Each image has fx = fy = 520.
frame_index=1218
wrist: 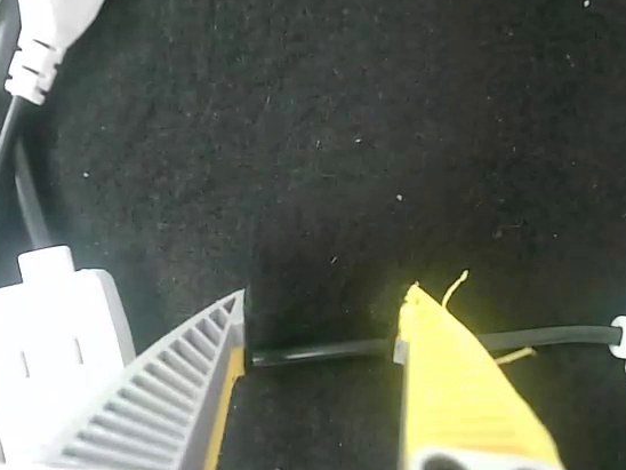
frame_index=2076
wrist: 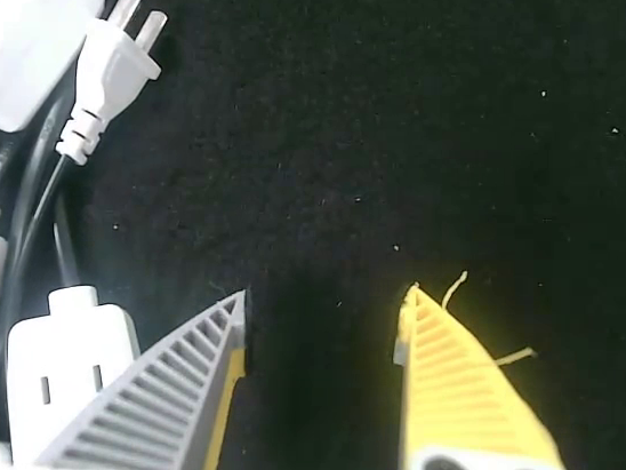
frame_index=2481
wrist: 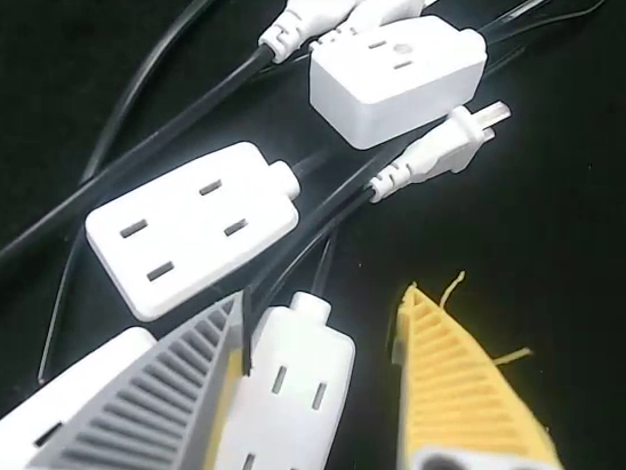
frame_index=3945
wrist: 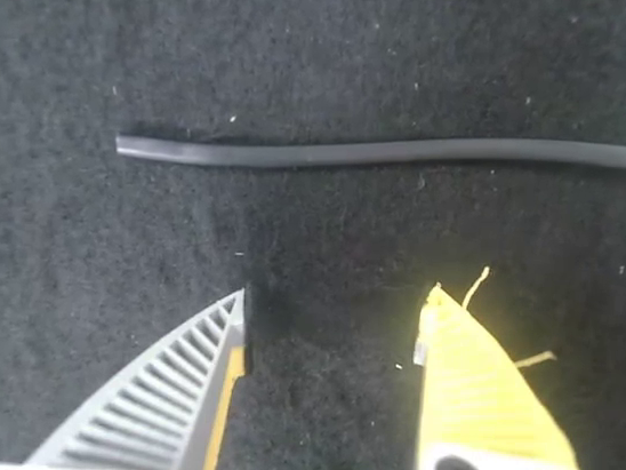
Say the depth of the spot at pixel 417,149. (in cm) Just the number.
12.1
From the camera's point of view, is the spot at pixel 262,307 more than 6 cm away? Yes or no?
Yes.
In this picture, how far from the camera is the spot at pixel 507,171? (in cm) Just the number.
12.4
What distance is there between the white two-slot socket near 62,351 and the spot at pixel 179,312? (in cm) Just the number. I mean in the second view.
3.2
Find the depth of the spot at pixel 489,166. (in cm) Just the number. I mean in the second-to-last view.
19.1
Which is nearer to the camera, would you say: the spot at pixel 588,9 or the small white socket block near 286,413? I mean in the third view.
small white socket block near 286,413
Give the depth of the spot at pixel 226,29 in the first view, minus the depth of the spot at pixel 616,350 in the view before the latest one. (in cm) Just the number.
-5.6
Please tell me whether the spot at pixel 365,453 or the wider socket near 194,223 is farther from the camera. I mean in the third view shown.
spot at pixel 365,453
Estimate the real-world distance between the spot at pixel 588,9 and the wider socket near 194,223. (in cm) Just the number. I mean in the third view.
19.7
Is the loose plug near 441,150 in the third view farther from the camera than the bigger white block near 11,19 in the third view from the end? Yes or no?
Yes.
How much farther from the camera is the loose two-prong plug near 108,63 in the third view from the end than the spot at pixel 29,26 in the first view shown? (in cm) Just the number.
2.3
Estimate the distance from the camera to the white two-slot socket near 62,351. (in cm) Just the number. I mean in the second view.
12.4
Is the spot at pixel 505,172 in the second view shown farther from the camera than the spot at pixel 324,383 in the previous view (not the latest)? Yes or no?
Yes.
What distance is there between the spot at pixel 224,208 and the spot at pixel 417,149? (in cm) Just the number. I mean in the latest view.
4.7
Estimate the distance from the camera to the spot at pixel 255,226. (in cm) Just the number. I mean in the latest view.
12.4
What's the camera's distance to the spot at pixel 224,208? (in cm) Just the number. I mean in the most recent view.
12.2
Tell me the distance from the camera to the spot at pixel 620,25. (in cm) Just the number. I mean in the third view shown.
22.9
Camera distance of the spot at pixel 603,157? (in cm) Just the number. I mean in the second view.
17.3
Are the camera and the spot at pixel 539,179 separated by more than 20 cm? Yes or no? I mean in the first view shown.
No.
